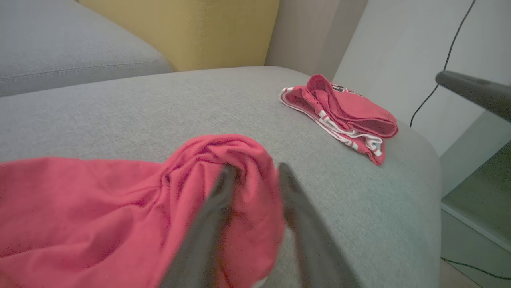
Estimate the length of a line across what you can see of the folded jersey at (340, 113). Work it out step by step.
True size ≈ 7.0 cm
Endpoints: (328, 132), (354, 93)
Size in the image = √((354 − 328)² + (132 − 93)²) = 47 px
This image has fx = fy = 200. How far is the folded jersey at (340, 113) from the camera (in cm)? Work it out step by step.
Distance = focal length × true size ÷ size in the image = 200 × 7.0 ÷ 47 = 29.8 cm
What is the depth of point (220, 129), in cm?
24.1
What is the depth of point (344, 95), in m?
0.286
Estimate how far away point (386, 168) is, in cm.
26.6
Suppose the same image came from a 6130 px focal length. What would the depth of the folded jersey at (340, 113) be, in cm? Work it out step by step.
Distance = focal length × true size ÷ size in the image = 6130 × 7.0 ÷ 47 = 913.0 cm
